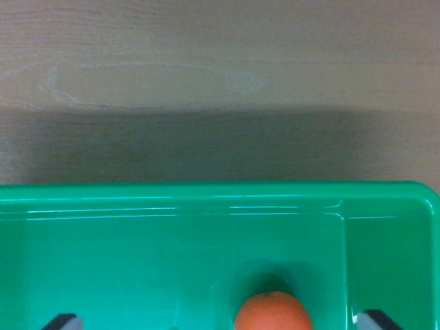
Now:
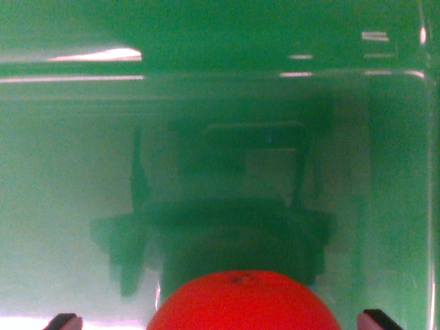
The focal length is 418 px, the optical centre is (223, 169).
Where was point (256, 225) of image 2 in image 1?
[274, 273]
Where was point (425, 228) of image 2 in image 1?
[343, 276]
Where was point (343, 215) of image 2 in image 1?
[310, 270]
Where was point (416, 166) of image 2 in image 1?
[339, 250]
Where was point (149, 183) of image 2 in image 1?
[231, 256]
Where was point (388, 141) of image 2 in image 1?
[328, 240]
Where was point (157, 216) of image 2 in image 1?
[234, 269]
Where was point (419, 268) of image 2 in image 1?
[341, 292]
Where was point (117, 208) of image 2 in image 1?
[218, 266]
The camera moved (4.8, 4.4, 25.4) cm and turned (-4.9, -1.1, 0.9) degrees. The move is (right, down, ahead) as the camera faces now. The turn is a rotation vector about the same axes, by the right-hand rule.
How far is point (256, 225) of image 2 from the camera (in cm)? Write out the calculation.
Match in image 1: (274, 273)
Lens distortion: small
With the camera's turn undone = (274, 273) rotated by (4.9, 1.1, -0.9) degrees = (283, 235)
Parallax in x = 283 - 256 = 27 px
Pixels from centre = 283 - 223 = 60 px
Depth = (focal length · move right - pixels from centre · move ahead) / parallax = (418 · 4.8 - 60 · 25.4) / 27 = (2006.4 - 1524) / 27 = 482.4 / 27 = 17.9 cm
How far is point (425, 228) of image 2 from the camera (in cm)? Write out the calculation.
Match in image 1: (343, 276)
Lens distortion: small
With the camera's turn undone = (343, 276) rotated by (4.9, 1.1, -0.9) degrees = (351, 237)
Parallax in x = 351 - 425 = -74 px
Pixels from centre = 351 - 223 = 128 px
Depth = (focal length · move right - pixels from centre · move ahead) / parallax = (418 · 4.8 - 128 · 25.4) / (-74) = (2006.4 - 3251.2) / (-74) = -1244.8 / (-74) = 16.8 cm
